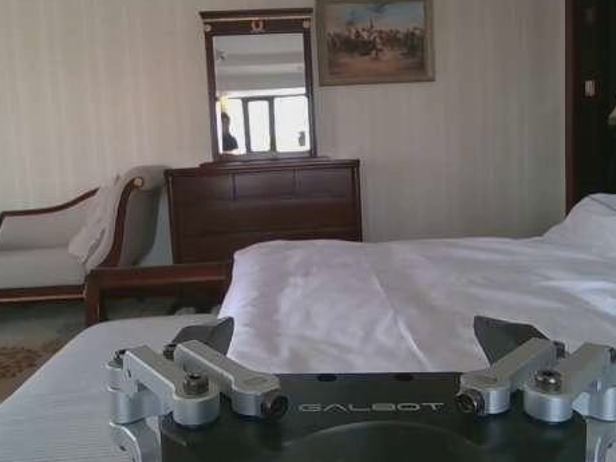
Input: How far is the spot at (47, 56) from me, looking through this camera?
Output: The spot at (47, 56) sits about 345.9 cm away.
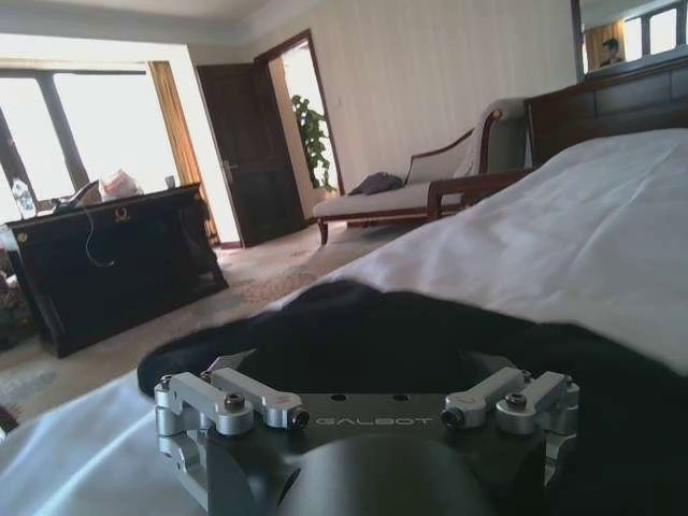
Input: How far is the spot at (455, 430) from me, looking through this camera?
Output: The spot at (455, 430) sits about 12.0 cm away.
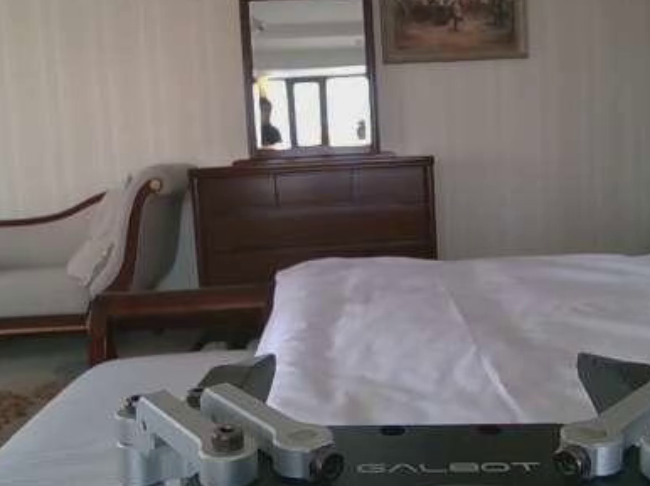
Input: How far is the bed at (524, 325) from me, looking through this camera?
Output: The bed at (524, 325) sits about 107.6 cm away.
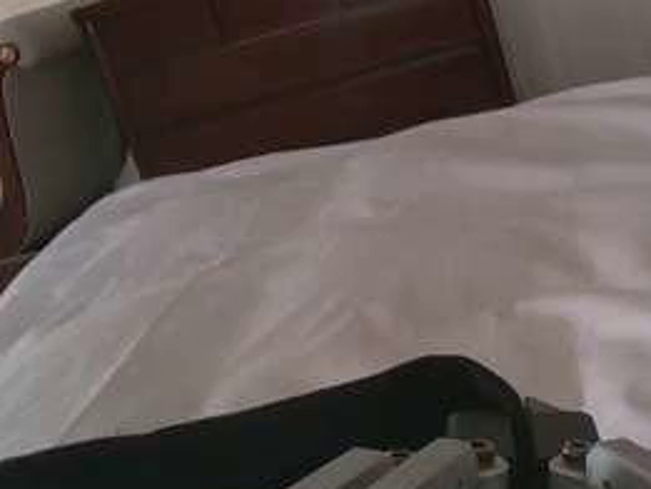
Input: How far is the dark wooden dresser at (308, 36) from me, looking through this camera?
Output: The dark wooden dresser at (308, 36) sits about 281.3 cm away.
